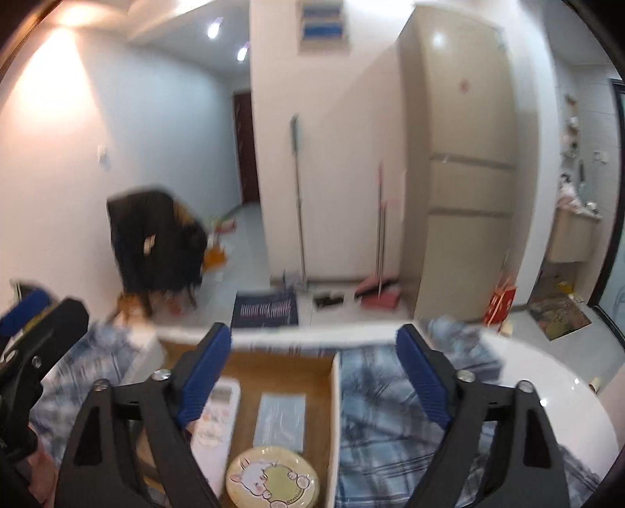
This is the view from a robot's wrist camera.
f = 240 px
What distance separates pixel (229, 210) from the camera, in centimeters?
Looks like 371.3 cm.

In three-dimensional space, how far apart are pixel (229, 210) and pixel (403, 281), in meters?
About 3.097 m, straight-line.

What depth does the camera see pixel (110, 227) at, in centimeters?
105.9 cm from the camera.

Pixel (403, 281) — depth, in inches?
Roughly 59.6 in.

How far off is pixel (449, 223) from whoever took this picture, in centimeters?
Around 100.1 cm.

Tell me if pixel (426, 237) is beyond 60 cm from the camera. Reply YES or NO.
YES

